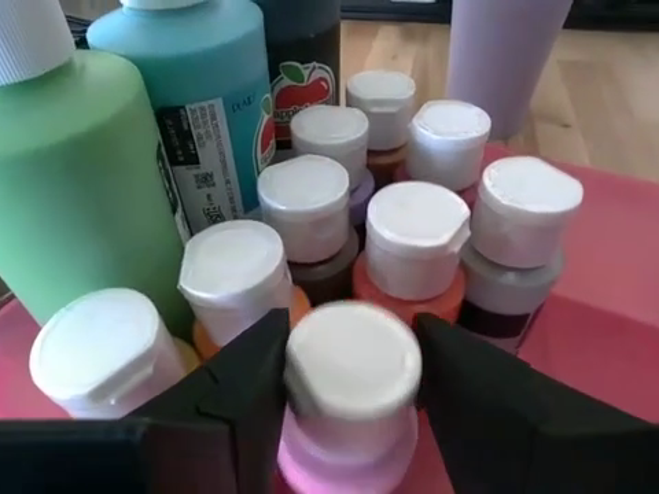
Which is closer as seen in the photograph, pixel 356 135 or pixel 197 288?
pixel 197 288

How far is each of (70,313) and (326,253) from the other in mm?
67

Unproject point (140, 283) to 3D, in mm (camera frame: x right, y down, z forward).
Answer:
(-48, 9, 110)

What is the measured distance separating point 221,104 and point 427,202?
0.204ft

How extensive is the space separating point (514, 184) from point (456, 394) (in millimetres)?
69

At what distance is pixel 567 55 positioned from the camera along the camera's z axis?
1.402 ft

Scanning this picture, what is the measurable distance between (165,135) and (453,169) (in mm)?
93

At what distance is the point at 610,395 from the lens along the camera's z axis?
0.614ft

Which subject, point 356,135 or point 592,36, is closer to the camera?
point 356,135

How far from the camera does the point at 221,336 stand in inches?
4.34

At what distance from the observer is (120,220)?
3.84 inches

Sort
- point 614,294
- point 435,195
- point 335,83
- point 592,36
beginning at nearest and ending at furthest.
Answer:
point 435,195 < point 335,83 < point 614,294 < point 592,36

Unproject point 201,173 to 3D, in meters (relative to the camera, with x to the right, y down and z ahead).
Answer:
(-0.039, -0.022, 0.132)

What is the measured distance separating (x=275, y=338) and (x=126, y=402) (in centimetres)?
3.3

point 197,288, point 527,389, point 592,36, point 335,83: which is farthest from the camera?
point 592,36

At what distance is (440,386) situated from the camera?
0.09 metres

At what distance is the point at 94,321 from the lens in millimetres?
91

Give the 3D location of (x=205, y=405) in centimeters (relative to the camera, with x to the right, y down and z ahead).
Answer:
(-1.7, 2.2, 6.1)

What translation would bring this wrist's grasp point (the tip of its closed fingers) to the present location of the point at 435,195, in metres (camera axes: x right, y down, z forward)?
(0.023, -0.034, 0.012)

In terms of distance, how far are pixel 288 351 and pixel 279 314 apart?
0.02 meters

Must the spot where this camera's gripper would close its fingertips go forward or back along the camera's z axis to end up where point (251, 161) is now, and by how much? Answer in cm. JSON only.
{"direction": "forward", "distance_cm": 2.9}

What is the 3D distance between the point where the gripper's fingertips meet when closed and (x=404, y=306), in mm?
24

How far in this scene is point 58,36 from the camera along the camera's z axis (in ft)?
0.28

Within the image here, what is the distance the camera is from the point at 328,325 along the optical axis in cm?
8.9

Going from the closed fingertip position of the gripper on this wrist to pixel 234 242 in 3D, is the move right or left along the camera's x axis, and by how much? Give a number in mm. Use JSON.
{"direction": "left", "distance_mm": 30}

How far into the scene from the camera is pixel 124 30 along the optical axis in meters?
0.11
